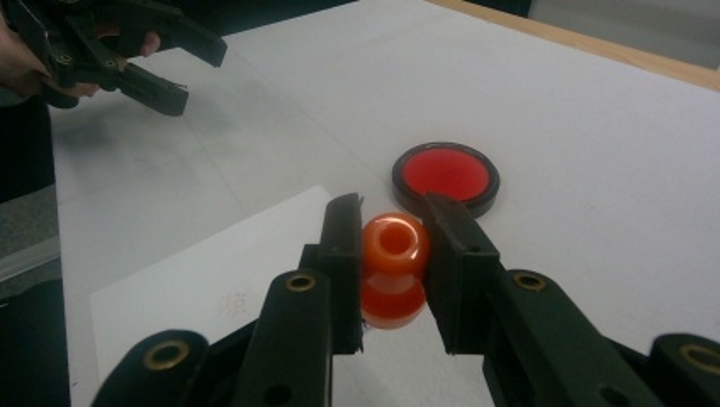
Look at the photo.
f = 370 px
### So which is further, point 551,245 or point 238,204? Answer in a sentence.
Comparing how far point 551,245 and point 238,204 are from the camera, the farther is point 238,204.

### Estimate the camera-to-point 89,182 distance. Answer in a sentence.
Point 89,182 sits 27.9 centimetres from the camera.

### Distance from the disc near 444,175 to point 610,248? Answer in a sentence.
The segment joining point 610,248 and the disc near 444,175 has a length of 10.2 centimetres.

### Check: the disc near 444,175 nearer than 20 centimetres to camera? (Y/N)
N

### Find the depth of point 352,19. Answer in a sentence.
The estimated depth of point 352,19 from the camera is 50.0 centimetres.

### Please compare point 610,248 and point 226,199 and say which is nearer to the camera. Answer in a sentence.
Between point 610,248 and point 226,199, the lens is nearest to point 610,248.

